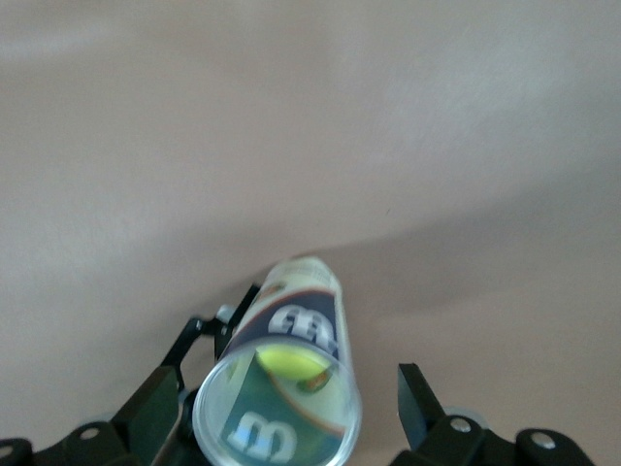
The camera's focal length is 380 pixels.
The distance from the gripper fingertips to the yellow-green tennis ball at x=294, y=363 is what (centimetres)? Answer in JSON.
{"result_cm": 1.9}
